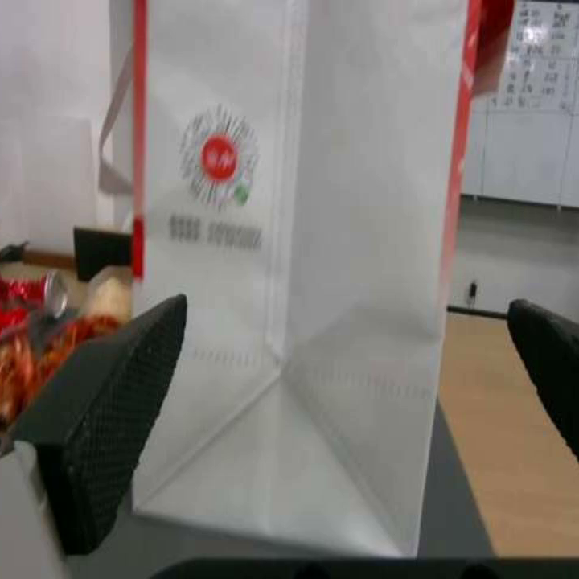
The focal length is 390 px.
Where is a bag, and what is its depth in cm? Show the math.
Location: (287, 282)
Edge pixels: (146, 269), (441, 278)
Size in the image = sqrt((441 - 146)^2 + (278 - 269)^2) = 295 px
Physical size ≈ 17.6 cm
Depth = focal length * physical size / size in the image = 390 * 17.6 / 295 = 23.3 cm
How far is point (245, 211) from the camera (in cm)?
23.4
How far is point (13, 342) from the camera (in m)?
0.380
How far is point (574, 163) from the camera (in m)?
2.355
